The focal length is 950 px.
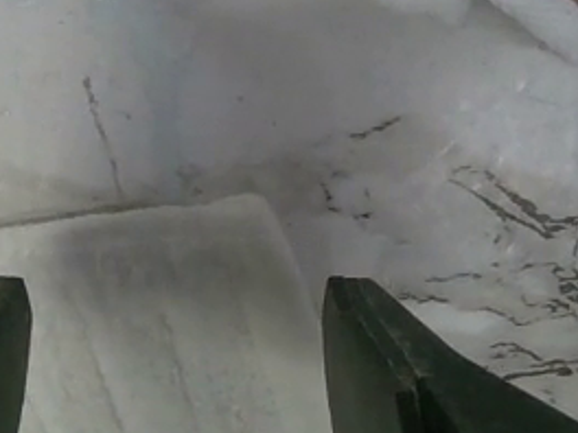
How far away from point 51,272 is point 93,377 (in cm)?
2.2

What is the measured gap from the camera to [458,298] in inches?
6.61

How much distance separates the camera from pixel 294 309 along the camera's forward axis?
168 millimetres

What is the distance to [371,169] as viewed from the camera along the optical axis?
15.8cm

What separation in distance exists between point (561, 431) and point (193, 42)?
0.282 ft

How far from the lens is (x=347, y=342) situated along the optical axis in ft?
0.42

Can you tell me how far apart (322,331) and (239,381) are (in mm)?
18

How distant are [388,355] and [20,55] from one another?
7.9 cm

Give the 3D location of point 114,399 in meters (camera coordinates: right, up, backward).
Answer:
(-0.032, -0.034, -0.175)

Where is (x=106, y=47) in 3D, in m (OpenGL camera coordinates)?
(-0.029, 0.027, -0.148)

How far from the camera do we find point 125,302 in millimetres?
167

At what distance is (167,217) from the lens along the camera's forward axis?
160 mm

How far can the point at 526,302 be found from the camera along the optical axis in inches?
6.63

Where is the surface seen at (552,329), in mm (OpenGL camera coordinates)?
(46, -20, -171)

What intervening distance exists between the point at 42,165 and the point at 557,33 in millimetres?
83

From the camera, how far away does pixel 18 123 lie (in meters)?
0.15

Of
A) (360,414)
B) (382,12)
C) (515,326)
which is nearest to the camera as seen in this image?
(360,414)

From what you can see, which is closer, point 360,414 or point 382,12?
point 360,414

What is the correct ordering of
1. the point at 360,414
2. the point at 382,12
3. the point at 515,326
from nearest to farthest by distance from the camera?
the point at 360,414
the point at 382,12
the point at 515,326

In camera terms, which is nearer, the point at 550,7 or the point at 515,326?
the point at 550,7

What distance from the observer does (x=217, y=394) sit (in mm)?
175

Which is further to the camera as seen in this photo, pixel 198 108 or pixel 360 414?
pixel 198 108

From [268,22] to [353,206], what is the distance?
0.03m
